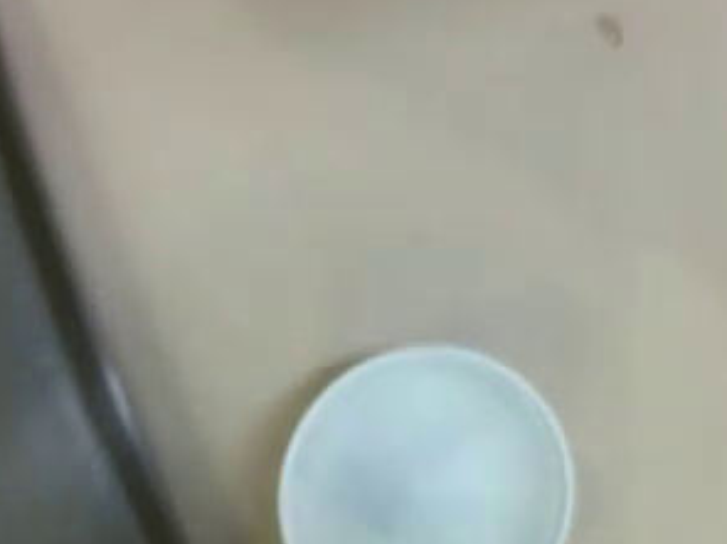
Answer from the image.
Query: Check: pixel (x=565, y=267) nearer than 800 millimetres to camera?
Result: Yes.
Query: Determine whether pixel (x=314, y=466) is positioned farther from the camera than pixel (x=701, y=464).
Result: No.
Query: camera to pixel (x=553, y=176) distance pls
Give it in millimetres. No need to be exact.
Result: Roughly 380 millimetres from the viewpoint.
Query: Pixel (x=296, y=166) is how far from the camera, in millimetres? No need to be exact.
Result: Roughly 365 millimetres.
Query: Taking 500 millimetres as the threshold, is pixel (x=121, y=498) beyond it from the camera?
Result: No.
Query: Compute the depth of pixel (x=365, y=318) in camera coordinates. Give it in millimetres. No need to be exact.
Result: Close to 368 millimetres.
